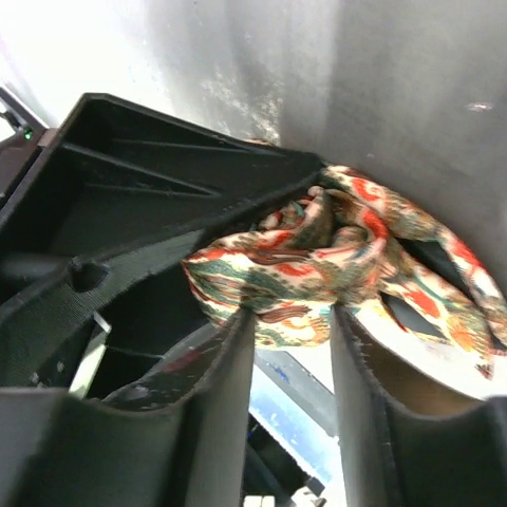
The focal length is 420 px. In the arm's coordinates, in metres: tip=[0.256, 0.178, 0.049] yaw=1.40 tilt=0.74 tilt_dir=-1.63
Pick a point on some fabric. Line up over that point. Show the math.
Fabric: at (330, 248)
Where the gripper would land: (292, 313)
Offset right in the picture ≈ 0.005 m
Offset up in the picture ≈ 0.033 m
Picture right, in the arm's axes = (cos(yaw), sin(yaw)) = (cos(1.40), sin(1.40)) = (0.170, 0.985)
Picture up, in the arm's axes = (-sin(yaw), cos(yaw)) = (-0.985, 0.170)
Move = offset right * picture right + offset up * picture up = 0.005 * (0.170, 0.985) + 0.033 * (-0.985, 0.170) = (-0.032, 0.011) m
Target = tip + move = (0.256, 0.178) + (-0.032, 0.011) = (0.224, 0.189) m
Length of the move = sqrt((-0.032)^2 + 0.011^2) = 0.034 m
Lined up before moving (within 0.02 m)? 0.034 >= 0.02, so no
